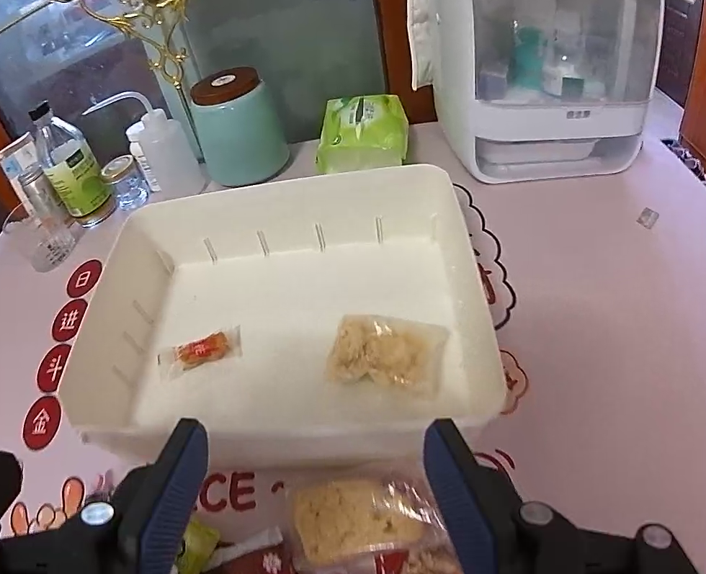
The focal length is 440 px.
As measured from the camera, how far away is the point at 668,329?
33.7 cm

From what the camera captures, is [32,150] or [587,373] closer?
[587,373]

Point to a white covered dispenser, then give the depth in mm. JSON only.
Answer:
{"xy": [544, 68], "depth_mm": 394}

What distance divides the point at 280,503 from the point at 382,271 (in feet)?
0.751

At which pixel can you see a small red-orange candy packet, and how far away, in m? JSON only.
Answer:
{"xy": [200, 353], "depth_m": 0.369}

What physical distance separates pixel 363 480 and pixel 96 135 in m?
0.607

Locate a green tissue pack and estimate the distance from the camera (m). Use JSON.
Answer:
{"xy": [362, 133], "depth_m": 0.468}

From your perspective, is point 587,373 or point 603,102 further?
point 603,102

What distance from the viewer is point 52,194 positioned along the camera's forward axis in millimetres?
511

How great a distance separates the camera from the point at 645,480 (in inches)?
10.15

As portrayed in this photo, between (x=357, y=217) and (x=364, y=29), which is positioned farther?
(x=364, y=29)

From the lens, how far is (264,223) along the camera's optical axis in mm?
424

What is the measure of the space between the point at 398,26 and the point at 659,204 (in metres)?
0.402

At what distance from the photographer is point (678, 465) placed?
25.7cm

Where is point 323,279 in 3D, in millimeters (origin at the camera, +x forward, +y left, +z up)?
(421, 28, 7)

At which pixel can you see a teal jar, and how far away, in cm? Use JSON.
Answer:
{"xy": [238, 126], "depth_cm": 48.3}

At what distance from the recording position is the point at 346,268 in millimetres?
428

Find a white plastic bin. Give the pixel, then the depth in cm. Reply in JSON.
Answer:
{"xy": [472, 277], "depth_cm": 30.1}

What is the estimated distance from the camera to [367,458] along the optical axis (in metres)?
0.273

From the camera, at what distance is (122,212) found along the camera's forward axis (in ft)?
1.837

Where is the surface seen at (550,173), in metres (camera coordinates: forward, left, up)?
(0.483, -0.239, 0.139)

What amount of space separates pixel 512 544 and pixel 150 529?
6.7 cm
